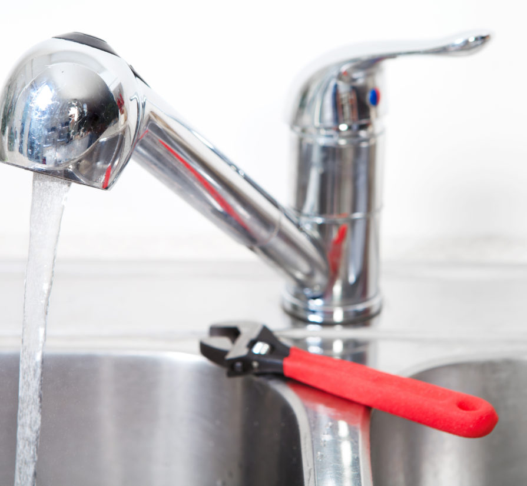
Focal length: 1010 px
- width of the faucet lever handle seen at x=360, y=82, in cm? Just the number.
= 3.9
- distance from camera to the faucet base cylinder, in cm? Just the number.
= 55.7
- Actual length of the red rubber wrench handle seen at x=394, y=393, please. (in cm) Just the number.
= 10.5
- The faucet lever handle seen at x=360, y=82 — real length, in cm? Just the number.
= 10.9
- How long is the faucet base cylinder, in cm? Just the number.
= 5.5
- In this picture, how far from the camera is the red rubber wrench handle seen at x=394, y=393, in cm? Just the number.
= 47.6
